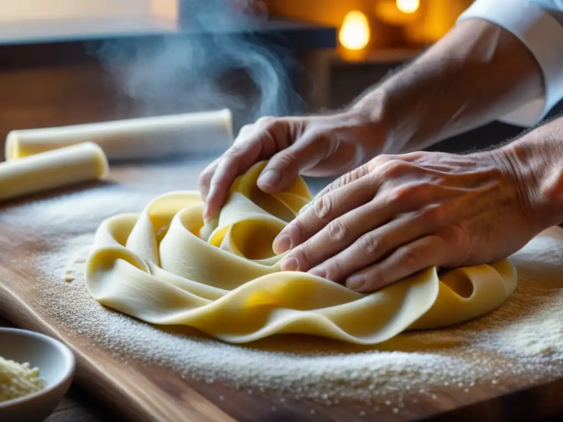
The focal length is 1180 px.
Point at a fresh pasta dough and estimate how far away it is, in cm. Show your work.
Location: (254, 280)
Edges: (92, 253), (500, 304)
Apparent size = √((500 − 92)² + (304 − 253)²) = 411 px
Physical size ≈ 28.0 cm
Distance from the camera = focal length × physical size / apparent size = 1180 × 28.0 / 411 = 80.4 cm
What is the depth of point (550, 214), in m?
0.855
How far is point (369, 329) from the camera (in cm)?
76.8
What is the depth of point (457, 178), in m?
0.842
